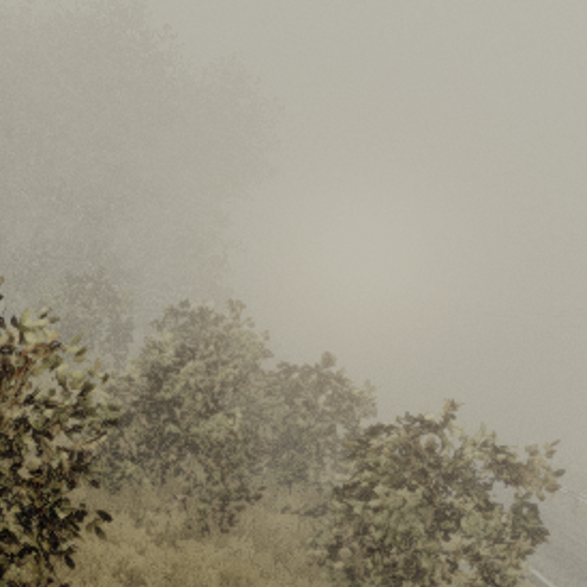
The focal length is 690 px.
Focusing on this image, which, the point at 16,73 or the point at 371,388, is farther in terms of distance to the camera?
the point at 16,73

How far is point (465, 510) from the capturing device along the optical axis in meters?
8.55

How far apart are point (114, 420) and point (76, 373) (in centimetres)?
66

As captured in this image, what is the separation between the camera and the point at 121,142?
99.7 feet

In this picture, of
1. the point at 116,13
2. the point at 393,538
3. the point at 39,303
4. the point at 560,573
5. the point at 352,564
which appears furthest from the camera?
the point at 116,13

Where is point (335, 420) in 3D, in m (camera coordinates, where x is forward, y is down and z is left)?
(14.51, 2.51, -0.67)

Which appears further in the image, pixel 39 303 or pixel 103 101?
pixel 103 101

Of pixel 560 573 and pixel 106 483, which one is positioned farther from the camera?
pixel 560 573

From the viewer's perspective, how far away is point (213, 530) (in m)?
10.3

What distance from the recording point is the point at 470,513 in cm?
909

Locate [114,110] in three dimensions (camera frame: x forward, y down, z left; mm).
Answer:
(31692, -8942, 8776)

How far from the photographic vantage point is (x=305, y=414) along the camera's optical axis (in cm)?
1351

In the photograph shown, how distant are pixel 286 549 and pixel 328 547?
1018 mm

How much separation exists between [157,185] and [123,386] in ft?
93.8

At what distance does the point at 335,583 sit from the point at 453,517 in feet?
7.07

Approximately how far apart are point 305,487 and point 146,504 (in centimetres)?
448

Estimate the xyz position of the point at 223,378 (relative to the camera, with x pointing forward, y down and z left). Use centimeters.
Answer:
(1119, 133, 122)

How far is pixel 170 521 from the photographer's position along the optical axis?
9662 millimetres

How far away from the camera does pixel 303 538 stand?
37.4 ft

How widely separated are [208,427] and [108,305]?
43.2ft

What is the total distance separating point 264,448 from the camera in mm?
13398

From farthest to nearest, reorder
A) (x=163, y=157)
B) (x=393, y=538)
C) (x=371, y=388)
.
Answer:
(x=163, y=157) → (x=371, y=388) → (x=393, y=538)
